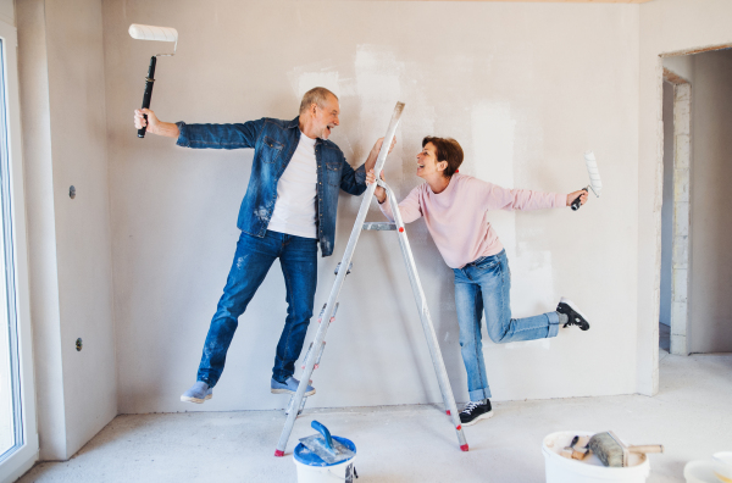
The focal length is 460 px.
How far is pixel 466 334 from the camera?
7.91 feet

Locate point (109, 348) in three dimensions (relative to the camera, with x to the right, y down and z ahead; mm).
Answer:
(-1350, 561, 2422)

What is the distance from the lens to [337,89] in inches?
98.5

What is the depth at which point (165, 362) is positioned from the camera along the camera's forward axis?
2508mm

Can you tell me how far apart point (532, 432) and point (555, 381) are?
514 millimetres

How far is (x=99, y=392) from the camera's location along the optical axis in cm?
231

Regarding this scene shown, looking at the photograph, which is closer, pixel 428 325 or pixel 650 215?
pixel 428 325

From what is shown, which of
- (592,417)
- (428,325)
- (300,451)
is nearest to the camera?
(300,451)

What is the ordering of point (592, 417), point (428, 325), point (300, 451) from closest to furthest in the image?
point (300, 451)
point (428, 325)
point (592, 417)

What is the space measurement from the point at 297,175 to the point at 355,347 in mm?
1002

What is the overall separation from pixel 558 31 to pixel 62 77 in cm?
252

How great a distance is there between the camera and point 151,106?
2443 millimetres

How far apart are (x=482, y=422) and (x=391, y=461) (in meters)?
0.61

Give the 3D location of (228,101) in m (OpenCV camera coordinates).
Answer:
(-0.73, -0.75, 2.46)

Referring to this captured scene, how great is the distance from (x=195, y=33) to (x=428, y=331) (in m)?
1.95

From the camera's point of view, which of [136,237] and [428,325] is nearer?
[428,325]

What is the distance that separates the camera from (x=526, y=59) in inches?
101

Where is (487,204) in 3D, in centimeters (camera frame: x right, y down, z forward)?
(61, -19, 232)

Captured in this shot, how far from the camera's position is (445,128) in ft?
8.40

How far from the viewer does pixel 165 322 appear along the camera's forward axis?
251 centimetres

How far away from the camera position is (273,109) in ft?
8.13

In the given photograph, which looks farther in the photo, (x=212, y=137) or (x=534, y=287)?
(x=534, y=287)

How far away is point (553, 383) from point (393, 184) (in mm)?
1472
